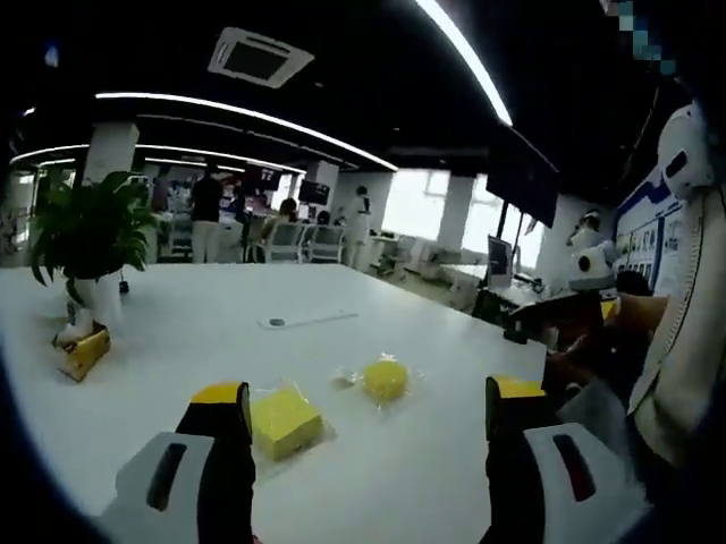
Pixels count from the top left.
Who is nearer to the camera, the white table at column 204, row 317 or the round yellow block at column 386, row 379?
=> It looks like the round yellow block is nearer.
Which is closer to the camera if you compare the thin flat strip at column 301, row 321 and the surface at column 280, row 83?
=> That would be the thin flat strip at column 301, row 321.
What's the camera depth reading for the square yellow silicone block at column 285, row 418, in cm?
=> The depth is 24.6 cm.
How far is the surface at column 368, row 421 from me, looking through this camera, in cm?
=> Depth: 32.0 cm.
